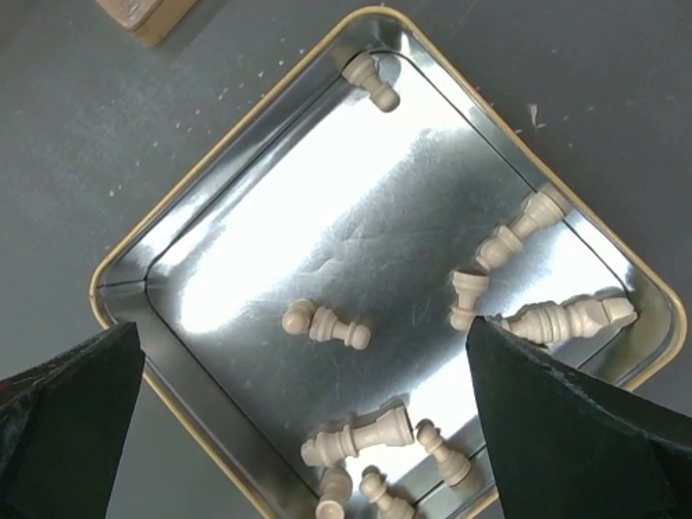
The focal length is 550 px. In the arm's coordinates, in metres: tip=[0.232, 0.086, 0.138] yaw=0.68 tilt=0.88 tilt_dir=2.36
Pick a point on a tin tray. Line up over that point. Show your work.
Tin tray: at (342, 203)
Spot straight below the gripper: (343, 301)
Offset right in the picture ≈ 0.000 m
Offset up in the picture ≈ 0.049 m
Picture right, in the arm's axes = (cos(yaw), sin(yaw)) = (cos(0.68), sin(0.68)) = (0.778, 0.629)
Picture up, in the arm's axes = (-sin(yaw), cos(yaw)) = (-0.629, 0.778)
Move = offset right × picture right + offset up × picture up = 0.000 × (0.778, 0.629) + 0.049 × (-0.629, 0.778) = (-0.031, 0.038) m
Goal = tip + move = (0.232, 0.086) + (-0.031, 0.038) = (0.201, 0.124) m
Distance to move = √((-0.031)² + 0.038²) = 0.049 m
Already lined up (within 0.02 m)? 0.049 ≥ 0.02, so no
